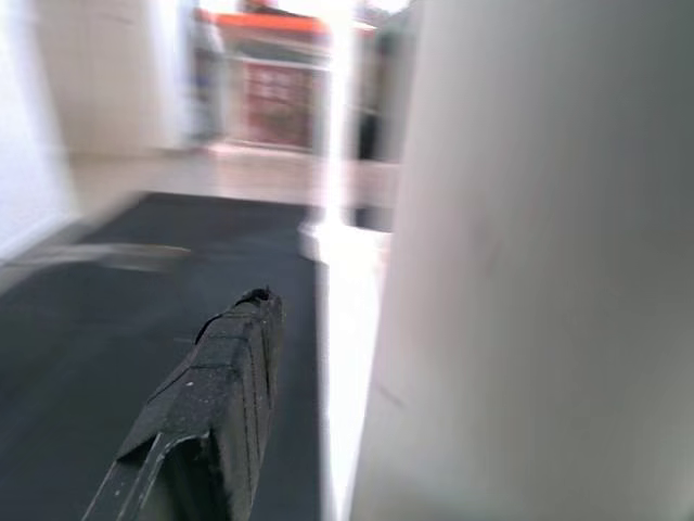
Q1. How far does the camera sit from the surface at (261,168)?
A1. 1013 millimeters

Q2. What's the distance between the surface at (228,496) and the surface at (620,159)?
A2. 72 millimeters

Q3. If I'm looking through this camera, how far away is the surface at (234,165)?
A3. 1012 millimeters

